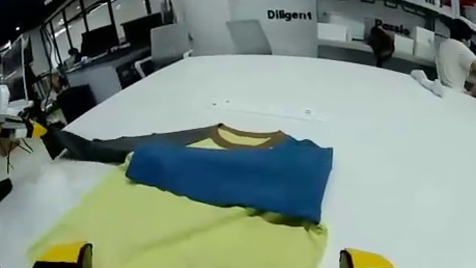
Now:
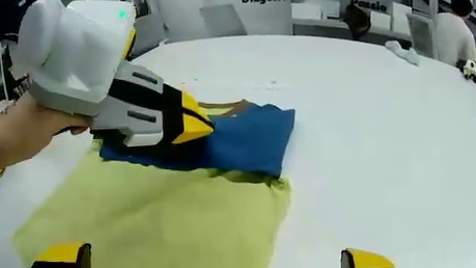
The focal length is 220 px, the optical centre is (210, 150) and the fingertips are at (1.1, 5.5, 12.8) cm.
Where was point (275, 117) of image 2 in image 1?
[313, 155]
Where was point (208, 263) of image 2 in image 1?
out of view
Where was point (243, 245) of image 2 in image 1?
out of view
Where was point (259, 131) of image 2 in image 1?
[297, 169]
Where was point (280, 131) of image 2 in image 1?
[319, 171]
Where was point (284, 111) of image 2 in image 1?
[322, 149]
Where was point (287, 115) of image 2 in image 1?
[325, 154]
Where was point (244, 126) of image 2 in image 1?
[281, 161]
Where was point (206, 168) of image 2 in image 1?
[244, 207]
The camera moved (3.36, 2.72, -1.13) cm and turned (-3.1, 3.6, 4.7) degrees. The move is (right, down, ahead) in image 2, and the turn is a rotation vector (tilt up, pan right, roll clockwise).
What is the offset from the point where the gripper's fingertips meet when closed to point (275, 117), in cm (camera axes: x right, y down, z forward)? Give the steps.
In image 1: (313, 155)
Lens distortion: too large to triangulate
Estimated depth ≈ 31.6 cm
Right of the camera ≈ 9.8 cm
Down from the camera ≈ -4.8 cm
From the fingertips = (right, down, depth) − fingertips = (9.8, -4.8, 31.6) − (1.1, 5.5, 12.8) = (8.7, -10.3, 18.8) cm
If I closed now, would that point be between the fingertips? no
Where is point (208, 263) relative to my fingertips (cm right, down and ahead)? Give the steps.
In image 1: out of view, so can't triangulate
Estimated depth ≈ 18.6 cm
Right of the camera ≈ -0.1 cm
Down from the camera ≈ 10.6 cm
From the fingertips = (right, down, depth) − fingertips = (-0.1, 10.6, 18.6) − (1.1, 5.5, 12.8) = (-1.2, 5.1, 5.8) cm
If I closed now, would that point be between the fingertips? no
